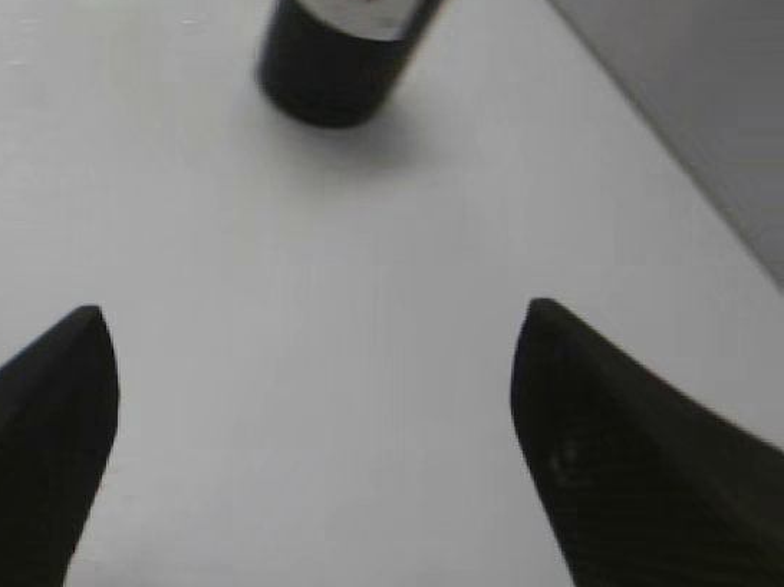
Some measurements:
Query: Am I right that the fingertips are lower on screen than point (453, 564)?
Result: no
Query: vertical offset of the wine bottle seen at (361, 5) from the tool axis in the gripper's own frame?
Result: 3.8 cm up
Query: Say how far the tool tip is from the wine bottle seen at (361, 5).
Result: 16.3 cm
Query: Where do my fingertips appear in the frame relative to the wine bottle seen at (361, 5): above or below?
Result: below
